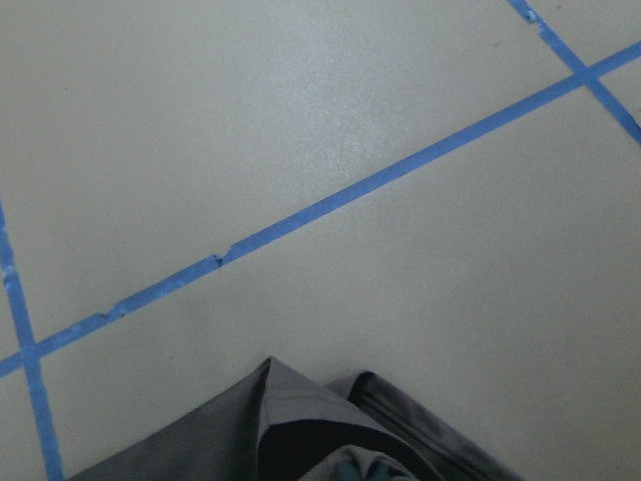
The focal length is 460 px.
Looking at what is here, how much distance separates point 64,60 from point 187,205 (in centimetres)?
17.9

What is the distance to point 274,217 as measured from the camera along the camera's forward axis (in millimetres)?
297

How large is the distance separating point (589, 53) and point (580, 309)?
0.591 feet

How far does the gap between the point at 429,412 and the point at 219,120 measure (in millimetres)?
235

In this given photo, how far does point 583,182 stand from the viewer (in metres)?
0.283

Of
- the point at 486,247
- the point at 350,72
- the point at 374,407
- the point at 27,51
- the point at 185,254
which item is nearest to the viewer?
the point at 374,407

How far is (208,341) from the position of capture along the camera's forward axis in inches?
10.78

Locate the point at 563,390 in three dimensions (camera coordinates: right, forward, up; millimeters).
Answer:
(126, 242, -79)

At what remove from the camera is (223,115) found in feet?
1.088

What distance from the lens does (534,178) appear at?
287mm

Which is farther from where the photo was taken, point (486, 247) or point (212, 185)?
point (212, 185)

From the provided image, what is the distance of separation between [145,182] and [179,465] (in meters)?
0.180

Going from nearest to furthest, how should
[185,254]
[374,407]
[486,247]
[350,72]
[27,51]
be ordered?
[374,407] < [486,247] < [185,254] < [350,72] < [27,51]

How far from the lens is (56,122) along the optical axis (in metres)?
0.347

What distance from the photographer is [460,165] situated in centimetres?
29.6

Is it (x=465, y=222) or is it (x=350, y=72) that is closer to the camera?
(x=465, y=222)

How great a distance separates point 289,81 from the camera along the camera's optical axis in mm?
336

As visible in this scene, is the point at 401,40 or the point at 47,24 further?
the point at 47,24

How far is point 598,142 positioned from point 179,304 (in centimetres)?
28.0

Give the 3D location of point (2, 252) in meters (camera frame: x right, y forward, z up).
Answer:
(-0.216, 0.312, -0.009)

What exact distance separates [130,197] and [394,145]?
7.14 inches

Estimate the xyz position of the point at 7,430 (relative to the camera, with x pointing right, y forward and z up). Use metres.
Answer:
(-0.183, 0.268, -0.112)

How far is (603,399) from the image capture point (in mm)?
238
